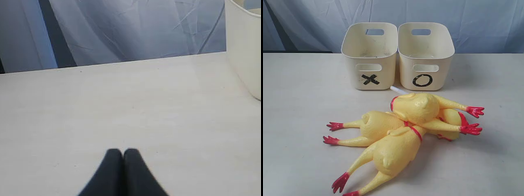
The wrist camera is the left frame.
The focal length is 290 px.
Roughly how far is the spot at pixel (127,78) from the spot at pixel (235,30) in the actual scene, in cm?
approx 23.4cm

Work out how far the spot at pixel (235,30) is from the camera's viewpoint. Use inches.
19.9in, roughly.

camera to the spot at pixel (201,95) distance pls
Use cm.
The camera is 52.3cm from the spot at pixel (201,95).

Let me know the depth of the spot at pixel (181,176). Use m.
0.365m.

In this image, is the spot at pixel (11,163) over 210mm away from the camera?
Yes

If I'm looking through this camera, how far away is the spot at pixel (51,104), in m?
It's roughly 0.568m from the lens.

